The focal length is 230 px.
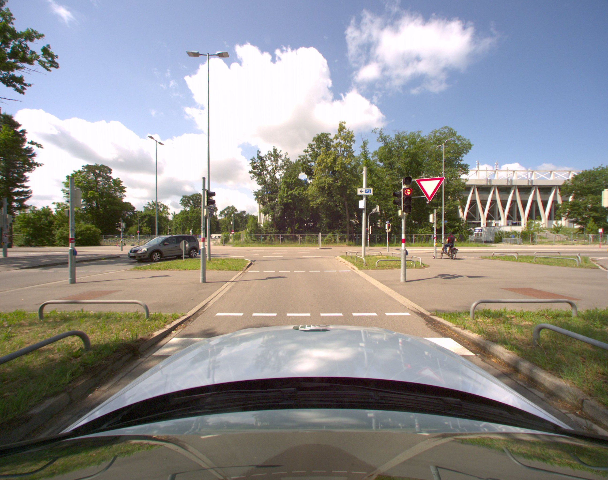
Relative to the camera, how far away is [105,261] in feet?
46.9

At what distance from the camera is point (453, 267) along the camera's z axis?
10702mm

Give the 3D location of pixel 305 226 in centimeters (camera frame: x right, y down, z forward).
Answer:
(-48, -240, 4587)

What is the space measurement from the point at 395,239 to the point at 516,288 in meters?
36.6

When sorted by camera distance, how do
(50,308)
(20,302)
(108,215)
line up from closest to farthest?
(50,308), (20,302), (108,215)

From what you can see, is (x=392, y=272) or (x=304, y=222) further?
(x=304, y=222)

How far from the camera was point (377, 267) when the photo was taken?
35.9ft

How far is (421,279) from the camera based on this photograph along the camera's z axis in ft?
26.3

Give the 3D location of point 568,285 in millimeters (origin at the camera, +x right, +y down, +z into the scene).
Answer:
(7814, 1380, 6821)

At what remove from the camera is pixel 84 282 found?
304 inches

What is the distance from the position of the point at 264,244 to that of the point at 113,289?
115 feet

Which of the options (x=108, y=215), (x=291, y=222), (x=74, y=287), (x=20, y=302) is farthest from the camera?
(x=108, y=215)

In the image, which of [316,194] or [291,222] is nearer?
[316,194]

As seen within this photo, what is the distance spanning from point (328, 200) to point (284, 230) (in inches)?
493

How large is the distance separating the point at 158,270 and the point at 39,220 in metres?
50.9

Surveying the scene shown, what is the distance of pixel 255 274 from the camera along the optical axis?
9.44 metres

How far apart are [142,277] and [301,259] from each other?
29.7 feet

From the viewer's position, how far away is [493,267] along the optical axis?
1064cm

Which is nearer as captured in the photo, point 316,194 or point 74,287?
point 74,287

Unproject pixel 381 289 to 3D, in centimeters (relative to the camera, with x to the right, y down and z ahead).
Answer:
(214, 147, 666)

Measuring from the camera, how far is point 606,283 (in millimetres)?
7129

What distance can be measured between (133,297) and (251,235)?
37859mm

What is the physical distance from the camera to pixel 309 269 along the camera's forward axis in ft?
35.8
